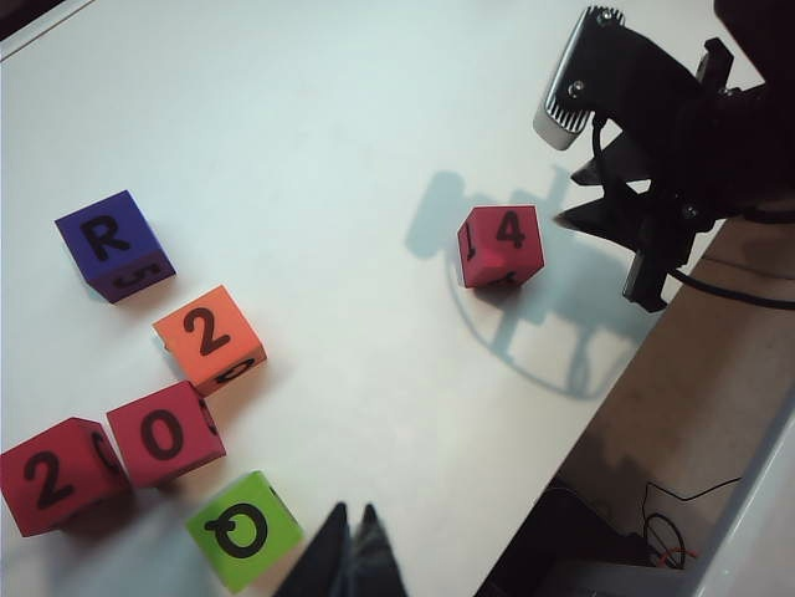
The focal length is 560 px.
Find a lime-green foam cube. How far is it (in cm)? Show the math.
Location: (245, 531)
Opposite edges: (218, 495), (270, 566)
Size in the image = sqrt((270 - 218)^2 + (566 - 495)^2) = 88 px
Physical size ≈ 5.3 cm
Depth = focal length * physical size / size in the image = 560 * 5.3 / 88 = 33.7 cm
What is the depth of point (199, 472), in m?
0.394
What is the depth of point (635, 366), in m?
1.308
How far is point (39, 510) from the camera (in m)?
0.327
